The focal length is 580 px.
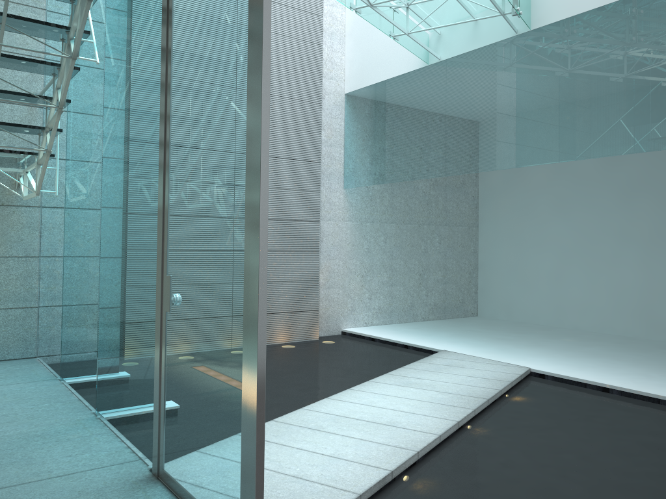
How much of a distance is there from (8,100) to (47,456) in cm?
187

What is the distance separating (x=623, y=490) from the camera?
236 centimetres

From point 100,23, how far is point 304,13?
10.2ft

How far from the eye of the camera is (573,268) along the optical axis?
667cm

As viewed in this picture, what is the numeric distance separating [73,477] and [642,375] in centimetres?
384

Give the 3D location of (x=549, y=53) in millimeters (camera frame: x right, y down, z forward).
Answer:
(1654, -1347, 4409)

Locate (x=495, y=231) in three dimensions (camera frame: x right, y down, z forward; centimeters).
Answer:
(214, 3, 759)

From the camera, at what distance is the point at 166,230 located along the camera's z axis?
90.0 inches

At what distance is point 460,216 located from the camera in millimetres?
7614

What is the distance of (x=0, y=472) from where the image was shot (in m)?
2.32

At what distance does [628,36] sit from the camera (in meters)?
3.92

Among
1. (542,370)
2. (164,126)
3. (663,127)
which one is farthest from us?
(542,370)

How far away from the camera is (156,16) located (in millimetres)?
2470

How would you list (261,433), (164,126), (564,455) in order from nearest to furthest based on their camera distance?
(261,433) → (164,126) → (564,455)

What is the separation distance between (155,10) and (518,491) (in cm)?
252

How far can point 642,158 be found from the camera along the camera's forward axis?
6068 mm

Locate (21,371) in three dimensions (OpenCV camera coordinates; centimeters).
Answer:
(-222, 102, 412)

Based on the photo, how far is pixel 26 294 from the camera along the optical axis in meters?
4.58

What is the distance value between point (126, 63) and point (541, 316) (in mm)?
5791

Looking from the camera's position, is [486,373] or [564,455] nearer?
[564,455]

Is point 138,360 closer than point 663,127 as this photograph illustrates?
Yes

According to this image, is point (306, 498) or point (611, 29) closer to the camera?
point (306, 498)

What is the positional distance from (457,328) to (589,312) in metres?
1.48
